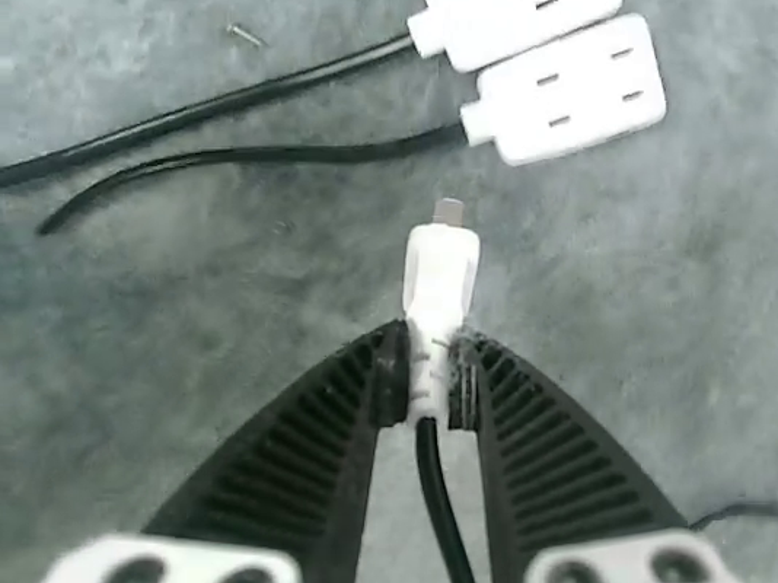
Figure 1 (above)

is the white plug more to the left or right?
right
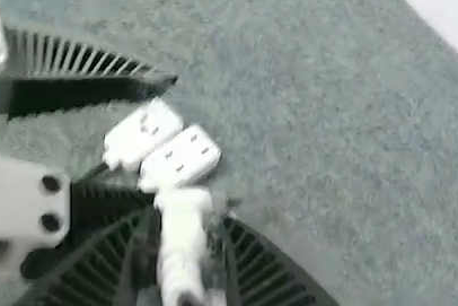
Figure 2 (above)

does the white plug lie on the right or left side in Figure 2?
left
